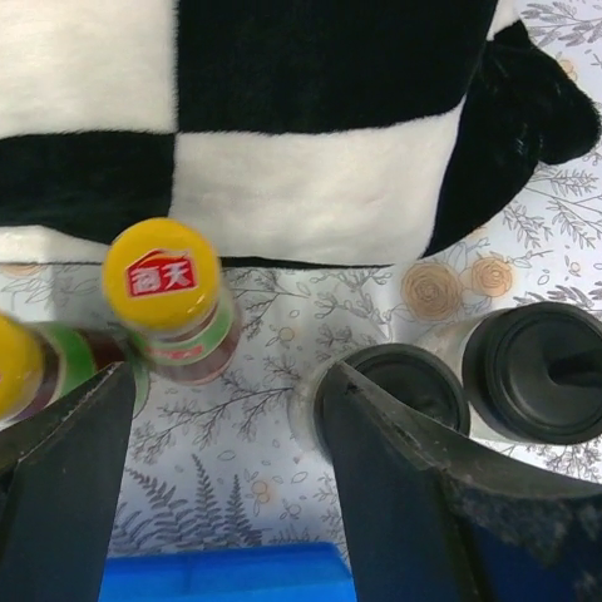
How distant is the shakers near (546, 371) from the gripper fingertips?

0.154 m

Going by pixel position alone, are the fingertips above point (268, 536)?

yes

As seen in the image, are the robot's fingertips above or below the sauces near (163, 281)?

below

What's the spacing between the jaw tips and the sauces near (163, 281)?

0.031 m

